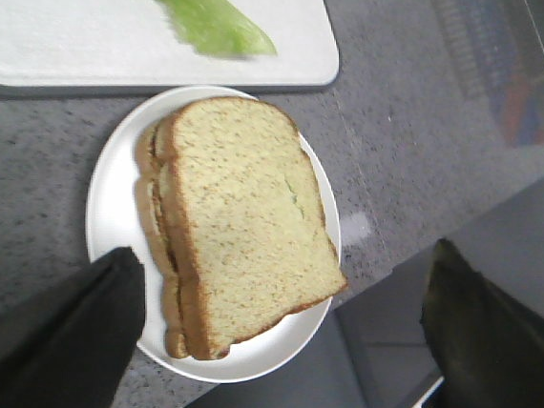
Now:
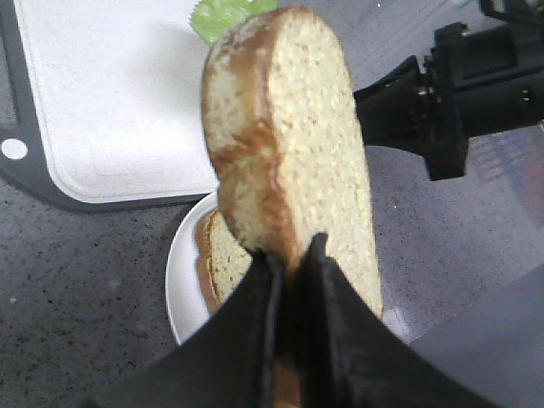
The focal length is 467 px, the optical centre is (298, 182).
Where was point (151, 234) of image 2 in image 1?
[90, 132]
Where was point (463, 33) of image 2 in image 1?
out of view
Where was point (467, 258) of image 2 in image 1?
[457, 180]
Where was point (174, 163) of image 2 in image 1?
[122, 39]
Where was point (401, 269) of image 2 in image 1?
[390, 189]
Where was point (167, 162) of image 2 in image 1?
[113, 37]
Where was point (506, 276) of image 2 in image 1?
[492, 200]
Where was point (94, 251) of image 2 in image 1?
[10, 151]
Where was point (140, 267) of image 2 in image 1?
[76, 175]
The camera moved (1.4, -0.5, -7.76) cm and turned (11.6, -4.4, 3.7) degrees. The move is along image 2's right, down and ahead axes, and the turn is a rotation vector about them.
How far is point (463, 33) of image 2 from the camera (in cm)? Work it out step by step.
Match in image 1: out of view, so can't triangulate
Estimated depth ~ 29.3 cm
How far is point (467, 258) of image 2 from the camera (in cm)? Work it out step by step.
Match in image 1: (457, 180)
Lens distortion: small
With the camera's turn undone = (457, 180) rotated by (-11.6, 4.4, -3.7) degrees = (504, 265)
Parallax in x = 504 - 467 = 37 px
Pixels from centre = 504 - 298 = 206 px
Depth = (focal length * move right - pixels from centre * move ahead) / parallax = (467 * 1.4 - 206 * (-7.76)) / 37 = (653.8 - (-1598.56)) / 37 = 2252.36 / 37 = 60.9 cm
